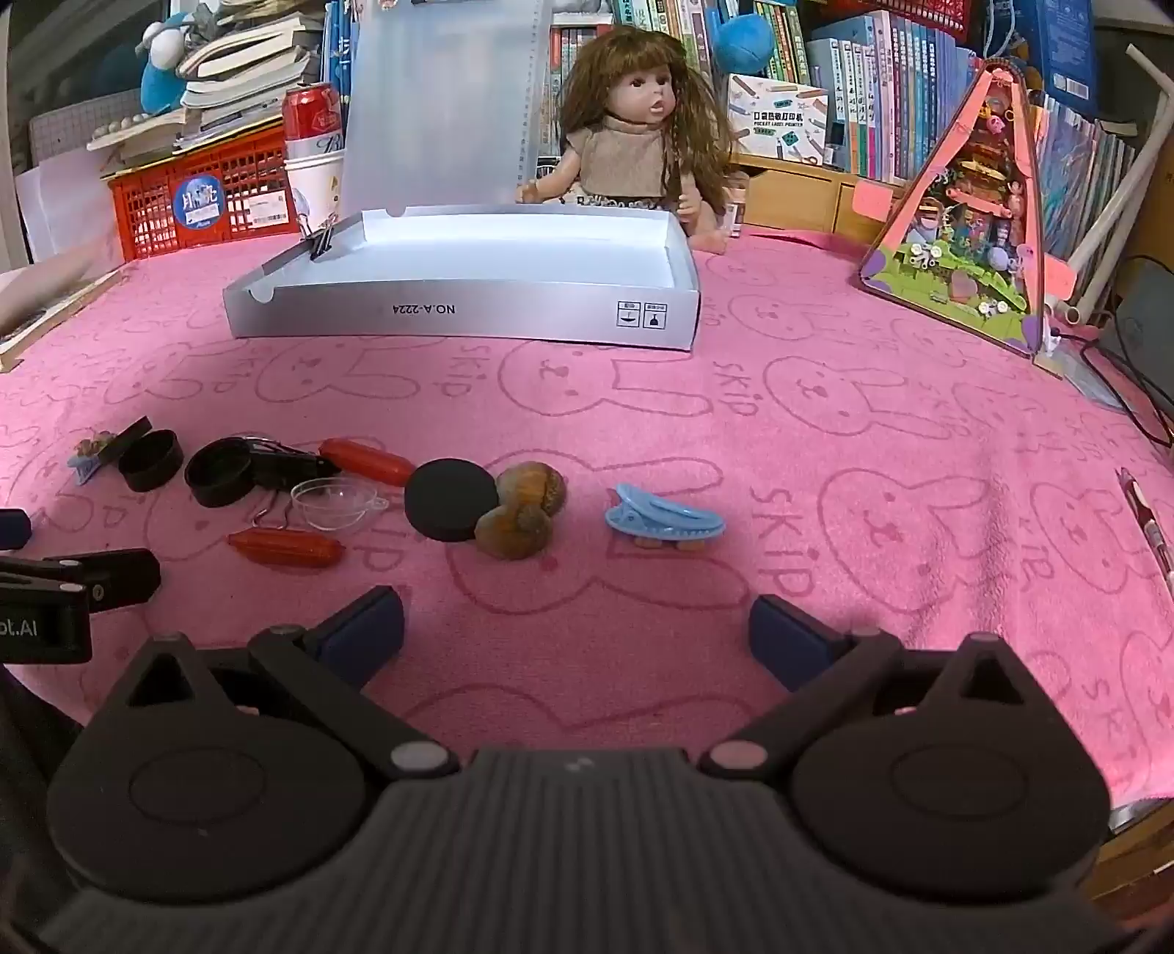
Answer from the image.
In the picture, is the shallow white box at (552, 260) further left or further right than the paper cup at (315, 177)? right
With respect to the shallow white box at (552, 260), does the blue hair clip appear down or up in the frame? down
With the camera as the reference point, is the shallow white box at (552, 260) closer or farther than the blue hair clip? farther
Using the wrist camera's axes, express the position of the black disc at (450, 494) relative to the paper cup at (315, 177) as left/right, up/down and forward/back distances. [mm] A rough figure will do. 242 millimetres to the right, 324 millimetres down, 296 millimetres back
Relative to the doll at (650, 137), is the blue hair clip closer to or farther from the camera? closer
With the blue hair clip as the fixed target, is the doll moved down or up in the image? down
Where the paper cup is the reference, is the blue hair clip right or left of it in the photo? right
